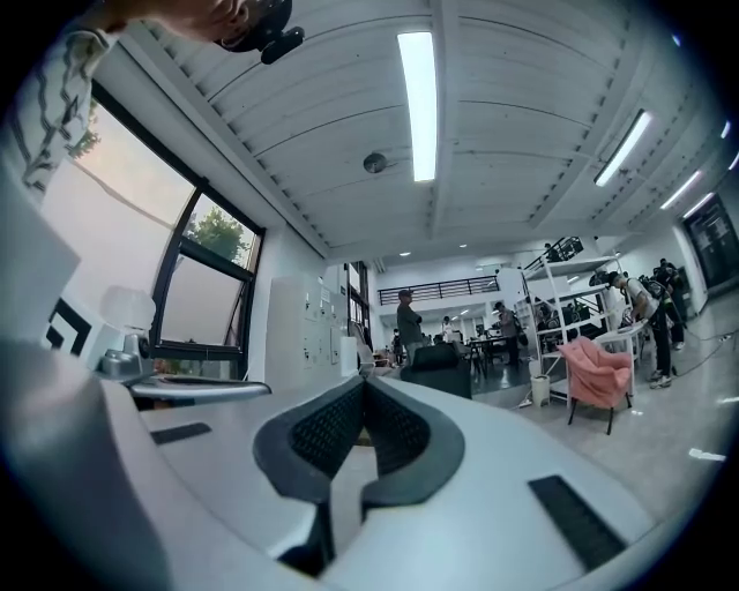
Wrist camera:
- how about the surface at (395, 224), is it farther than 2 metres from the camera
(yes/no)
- Yes.
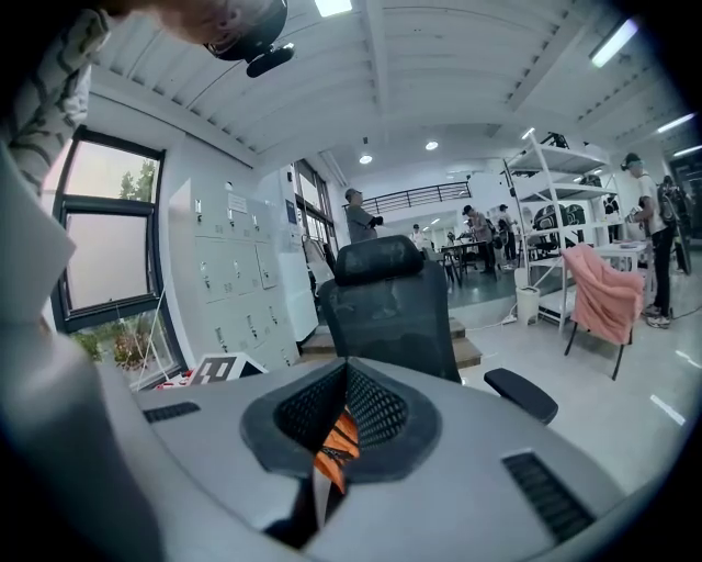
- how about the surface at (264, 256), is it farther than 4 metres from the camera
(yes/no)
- No.
